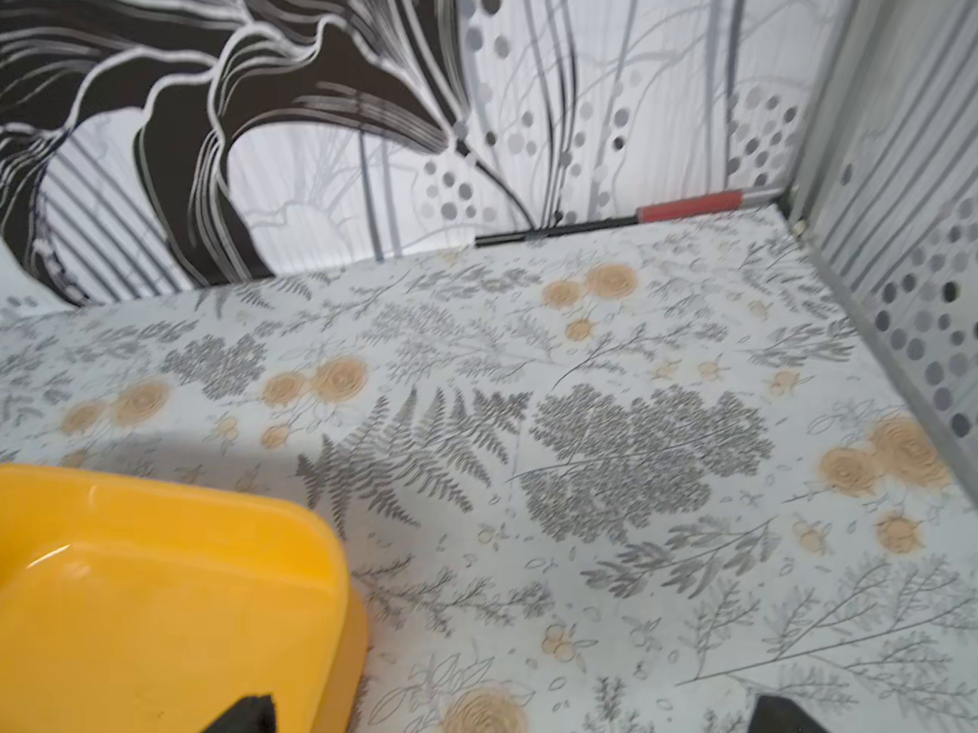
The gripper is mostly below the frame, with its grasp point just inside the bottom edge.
Operator check: the storage box at 55,609 left or right of TCP?
Answer:
Left
how far do the fingers have to go forward to get to the storage box at 55,609
Answer:
149 mm
